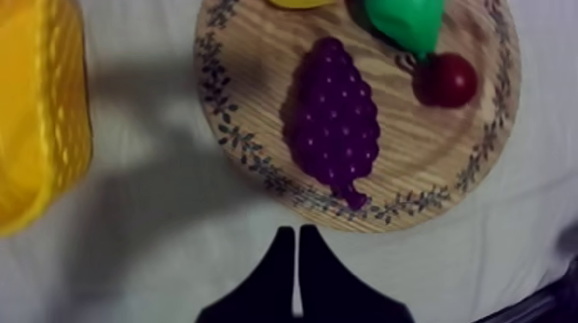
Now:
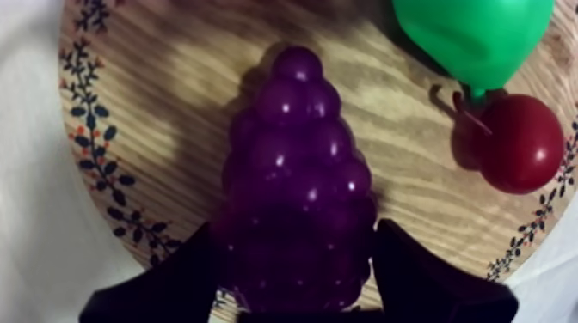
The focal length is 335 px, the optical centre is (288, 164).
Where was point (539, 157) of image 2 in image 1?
[459, 82]
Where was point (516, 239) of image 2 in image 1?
[473, 155]
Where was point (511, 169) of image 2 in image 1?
[443, 89]
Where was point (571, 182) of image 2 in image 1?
[507, 116]
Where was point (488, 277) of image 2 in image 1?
[459, 183]
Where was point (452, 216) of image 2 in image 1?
[423, 135]
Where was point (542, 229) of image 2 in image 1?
[492, 150]
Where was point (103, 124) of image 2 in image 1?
[221, 76]
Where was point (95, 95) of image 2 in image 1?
[218, 61]
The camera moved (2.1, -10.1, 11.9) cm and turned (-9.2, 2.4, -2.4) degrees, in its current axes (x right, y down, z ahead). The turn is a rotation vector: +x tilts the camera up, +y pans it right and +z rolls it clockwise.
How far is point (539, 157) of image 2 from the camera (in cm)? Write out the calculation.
Match in image 1: (459, 82)
Lens distortion: too large to triangulate
Depth by eye ≈ 11.9 cm
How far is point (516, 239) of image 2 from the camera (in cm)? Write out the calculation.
Match in image 1: (473, 155)
Lens distortion: too large to triangulate
Depth by eye ≈ 18.4 cm
